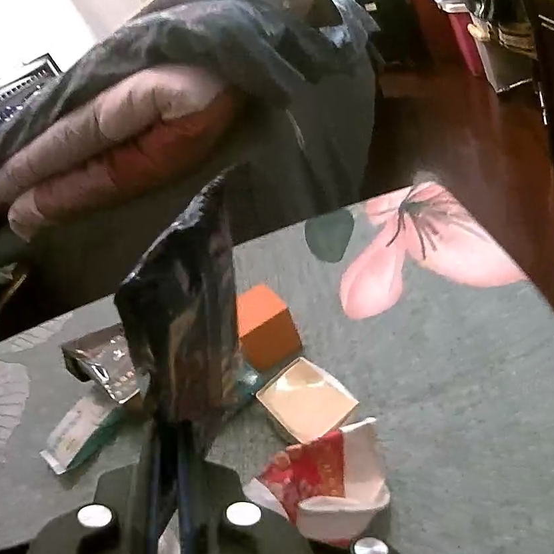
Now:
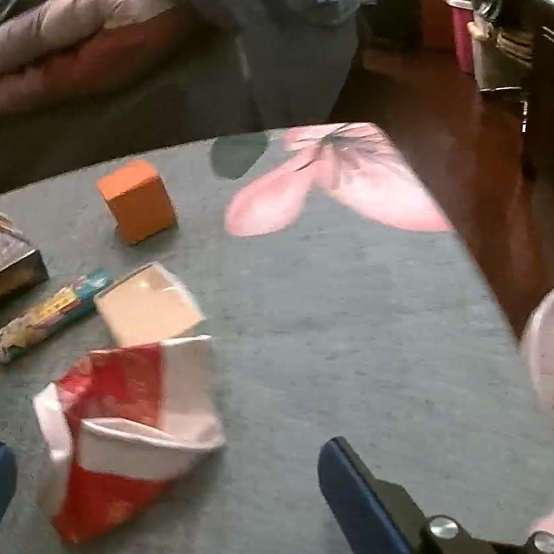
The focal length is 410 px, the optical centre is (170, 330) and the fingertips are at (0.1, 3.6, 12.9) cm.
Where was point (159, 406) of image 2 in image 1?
[343, 480]
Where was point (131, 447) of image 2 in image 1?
[334, 517]
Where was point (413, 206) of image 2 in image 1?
[491, 262]
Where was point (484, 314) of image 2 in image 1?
out of view
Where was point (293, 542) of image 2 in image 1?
out of view
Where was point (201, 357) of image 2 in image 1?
[369, 435]
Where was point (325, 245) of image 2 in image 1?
[431, 315]
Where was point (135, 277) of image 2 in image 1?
[287, 373]
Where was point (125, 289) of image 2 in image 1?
[283, 387]
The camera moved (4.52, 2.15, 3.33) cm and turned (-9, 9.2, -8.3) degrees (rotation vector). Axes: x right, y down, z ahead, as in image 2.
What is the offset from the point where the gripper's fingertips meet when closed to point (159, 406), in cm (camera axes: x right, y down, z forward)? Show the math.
In image 1: (343, 480)
Lens distortion: too large to triangulate
Depth by eye: about 14.6 cm
Right of the camera = (x - centre x) * depth / focal length = (159 - 170) * 14.6 / 410 = -0.4 cm
Down from the camera = (y - centre y) * depth / focal length = (406 - 330) * 14.6 / 410 = 2.7 cm
Offset = (right, down, depth) - fingertips = (-0.4, 2.7, 14.6) - (0.1, 3.6, 12.9) = (-0.5, -0.9, 1.7) cm
Between the fingers? no
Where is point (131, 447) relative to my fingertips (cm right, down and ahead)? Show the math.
In image 1: (334, 517)
Lens distortion: too large to triangulate
Depth by eye: about 13.2 cm
Right of the camera = (x - centre x) * depth / focal length = (131 - 170) * 13.2 / 410 = -1.3 cm
Down from the camera = (y - centre y) * depth / focal length = (447 - 330) * 13.2 / 410 = 3.8 cm
Offset = (right, down, depth) - fingertips = (-1.3, 3.8, 13.2) - (0.1, 3.6, 12.9) = (-1.4, 0.2, 0.3) cm
Between the fingers? yes
